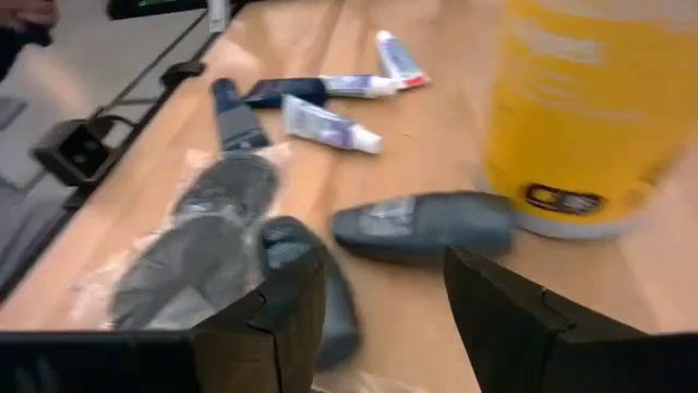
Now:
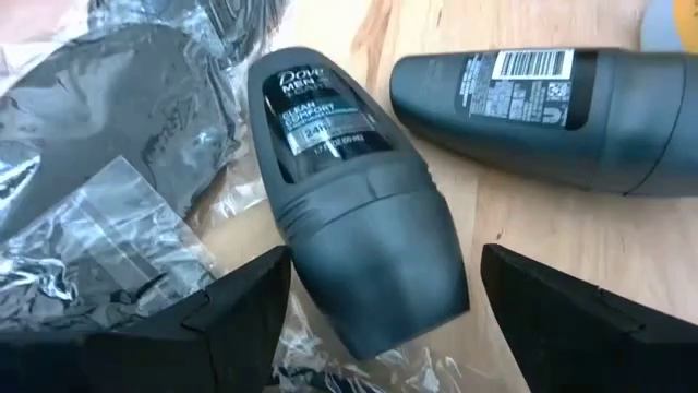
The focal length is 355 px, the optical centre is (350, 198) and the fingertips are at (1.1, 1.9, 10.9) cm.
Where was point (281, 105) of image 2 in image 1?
[268, 248]
